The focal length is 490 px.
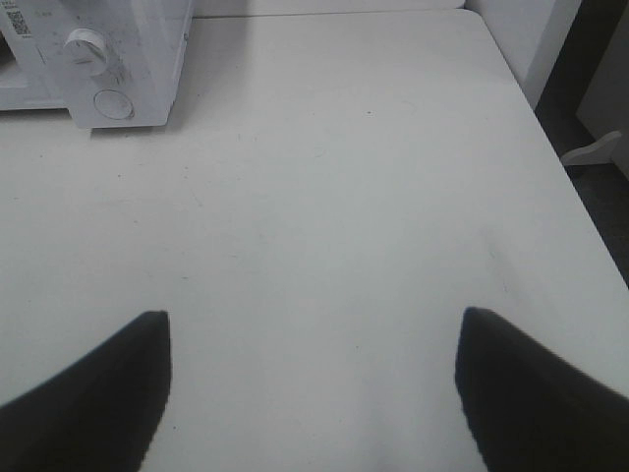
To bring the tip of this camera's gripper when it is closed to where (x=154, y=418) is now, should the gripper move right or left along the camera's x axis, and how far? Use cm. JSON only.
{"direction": "left", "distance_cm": 3.5}

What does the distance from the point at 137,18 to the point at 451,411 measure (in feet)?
1.321

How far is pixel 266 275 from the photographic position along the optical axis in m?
0.417

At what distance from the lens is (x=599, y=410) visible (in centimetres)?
7.5

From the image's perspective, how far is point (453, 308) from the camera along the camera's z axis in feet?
1.303

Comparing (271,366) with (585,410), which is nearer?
(585,410)

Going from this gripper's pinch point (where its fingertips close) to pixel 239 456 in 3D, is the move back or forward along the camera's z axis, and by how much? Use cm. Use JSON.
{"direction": "forward", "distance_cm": 21.0}

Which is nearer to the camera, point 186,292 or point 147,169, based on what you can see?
point 186,292

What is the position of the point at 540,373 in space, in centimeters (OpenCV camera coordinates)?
(3.9, 2.7, 8.7)

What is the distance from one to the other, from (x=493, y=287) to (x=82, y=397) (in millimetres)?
381

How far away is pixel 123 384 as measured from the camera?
0.092 m

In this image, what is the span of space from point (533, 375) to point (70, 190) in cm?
48.5

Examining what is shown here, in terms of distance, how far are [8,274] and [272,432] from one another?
10.42 inches

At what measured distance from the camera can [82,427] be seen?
2.99 inches

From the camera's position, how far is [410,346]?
0.376 m

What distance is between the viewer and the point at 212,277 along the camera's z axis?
417mm

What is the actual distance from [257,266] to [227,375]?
95 mm

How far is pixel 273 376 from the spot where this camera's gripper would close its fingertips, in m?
0.259

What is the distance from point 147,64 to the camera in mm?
457

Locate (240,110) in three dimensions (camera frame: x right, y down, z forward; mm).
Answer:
(-84, -120, 557)

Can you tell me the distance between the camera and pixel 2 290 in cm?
41.2

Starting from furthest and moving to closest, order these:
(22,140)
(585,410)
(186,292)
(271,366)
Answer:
(22,140)
(186,292)
(271,366)
(585,410)

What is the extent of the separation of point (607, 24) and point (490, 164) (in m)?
1.646

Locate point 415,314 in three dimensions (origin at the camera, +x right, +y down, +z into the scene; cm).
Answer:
(8.1, 7.8, 39.4)

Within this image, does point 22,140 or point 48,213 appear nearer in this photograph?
point 48,213

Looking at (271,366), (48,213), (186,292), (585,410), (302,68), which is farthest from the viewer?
(302,68)

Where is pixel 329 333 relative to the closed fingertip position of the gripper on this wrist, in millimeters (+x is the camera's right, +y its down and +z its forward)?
(12, 60, 263)
